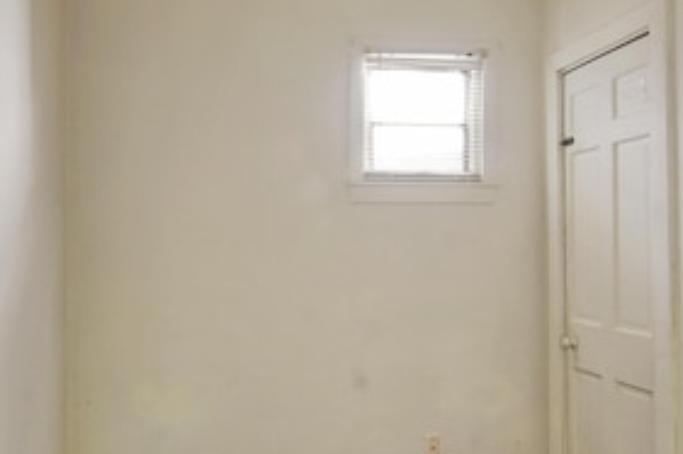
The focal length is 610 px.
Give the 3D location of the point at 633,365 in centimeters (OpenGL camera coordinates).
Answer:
(116, -57, -252)

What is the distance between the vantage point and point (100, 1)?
2.74 metres

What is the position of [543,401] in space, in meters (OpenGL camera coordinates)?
(0.98, -0.87, -3.04)

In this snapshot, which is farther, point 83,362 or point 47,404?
point 83,362

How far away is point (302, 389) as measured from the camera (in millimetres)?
2822

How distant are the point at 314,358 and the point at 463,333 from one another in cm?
74

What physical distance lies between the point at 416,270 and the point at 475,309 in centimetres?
35

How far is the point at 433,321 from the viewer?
296 cm

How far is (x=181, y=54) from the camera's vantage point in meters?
2.78

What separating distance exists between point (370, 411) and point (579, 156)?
153cm

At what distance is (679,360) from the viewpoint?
224 centimetres

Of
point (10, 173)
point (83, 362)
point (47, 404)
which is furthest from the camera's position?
point (83, 362)

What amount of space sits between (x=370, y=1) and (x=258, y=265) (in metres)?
1.37

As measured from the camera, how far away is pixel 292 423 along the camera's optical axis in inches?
110

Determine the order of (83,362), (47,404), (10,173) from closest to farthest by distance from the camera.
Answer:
1. (10,173)
2. (47,404)
3. (83,362)

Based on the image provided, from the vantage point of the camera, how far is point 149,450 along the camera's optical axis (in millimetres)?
2669

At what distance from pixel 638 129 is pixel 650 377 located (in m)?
0.97

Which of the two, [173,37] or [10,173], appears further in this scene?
[173,37]

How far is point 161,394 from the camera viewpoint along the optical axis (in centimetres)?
270

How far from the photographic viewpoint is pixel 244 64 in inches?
112

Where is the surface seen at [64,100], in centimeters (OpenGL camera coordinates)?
(-125, 56, -265)

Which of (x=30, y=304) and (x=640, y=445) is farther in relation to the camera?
(x=640, y=445)

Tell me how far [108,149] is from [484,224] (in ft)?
5.98
